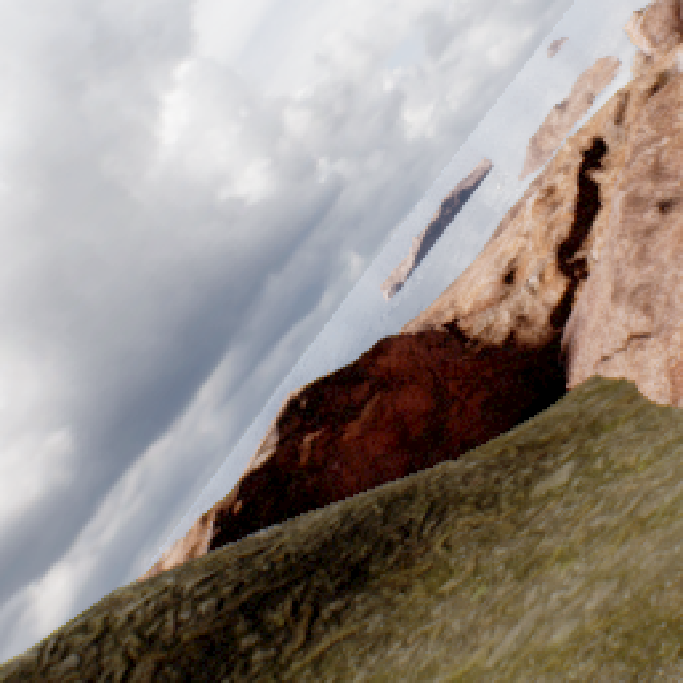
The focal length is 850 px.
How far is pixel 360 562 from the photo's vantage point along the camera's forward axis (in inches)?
909

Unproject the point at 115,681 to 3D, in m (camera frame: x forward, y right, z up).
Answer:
(23.05, -5.25, -7.75)

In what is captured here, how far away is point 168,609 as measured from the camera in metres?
24.7

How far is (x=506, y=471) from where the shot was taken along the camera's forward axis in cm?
2415

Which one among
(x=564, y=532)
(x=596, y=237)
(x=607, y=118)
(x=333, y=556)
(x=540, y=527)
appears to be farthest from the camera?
(x=607, y=118)

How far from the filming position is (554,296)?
47727 mm

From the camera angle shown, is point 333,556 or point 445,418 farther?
point 445,418

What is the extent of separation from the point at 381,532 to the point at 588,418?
6.69 meters

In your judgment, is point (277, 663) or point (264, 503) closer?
point (277, 663)

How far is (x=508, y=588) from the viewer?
17614 millimetres

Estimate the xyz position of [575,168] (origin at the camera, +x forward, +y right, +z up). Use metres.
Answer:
(56.79, 16.31, 12.00)

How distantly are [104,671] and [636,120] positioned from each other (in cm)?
3864

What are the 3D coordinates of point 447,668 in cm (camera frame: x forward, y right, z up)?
(1633, 195, -548)

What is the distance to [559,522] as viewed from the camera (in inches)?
752

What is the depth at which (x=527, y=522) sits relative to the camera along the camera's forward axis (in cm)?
2072

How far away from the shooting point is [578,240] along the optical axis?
50.9 metres

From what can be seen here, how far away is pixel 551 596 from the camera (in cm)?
1550

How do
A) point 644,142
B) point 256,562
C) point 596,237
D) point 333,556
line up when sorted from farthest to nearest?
point 596,237 → point 644,142 → point 256,562 → point 333,556

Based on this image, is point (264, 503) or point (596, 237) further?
point (596, 237)

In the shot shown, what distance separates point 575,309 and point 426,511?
72.6 ft

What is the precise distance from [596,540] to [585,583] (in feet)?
6.26

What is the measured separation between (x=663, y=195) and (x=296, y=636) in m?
22.4

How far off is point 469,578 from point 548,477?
407 centimetres
